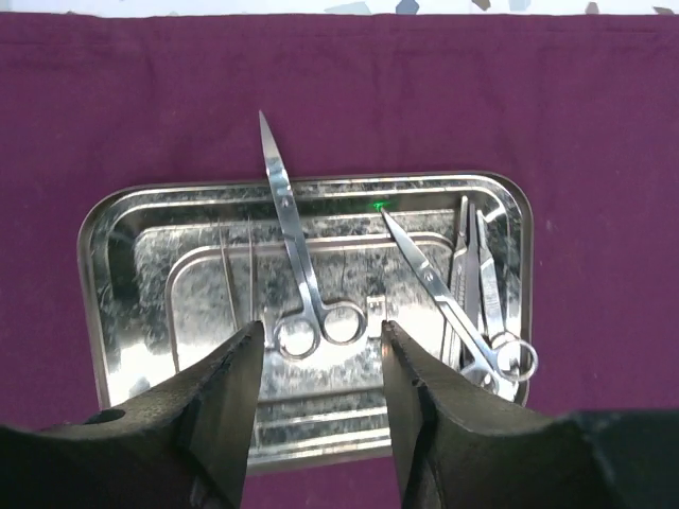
Of the point at <150, 423> and the point at <219, 192>, the one with the larger depth is the point at <219, 192>.
Of the point at <486, 325> and the point at <127, 47>, the one with the larger depth is the point at <486, 325>.
The tray at <139, 318> is at a depth of 22.1 centimetres.
Relative to the camera, the point at <264, 182> sits at a depth of 21.9 centimetres.
The camera is separated from the point at <648, 63> by 24.6 centimetres.
In camera coordinates, the point at <204, 159> has a depth of 21.4 centimetres.
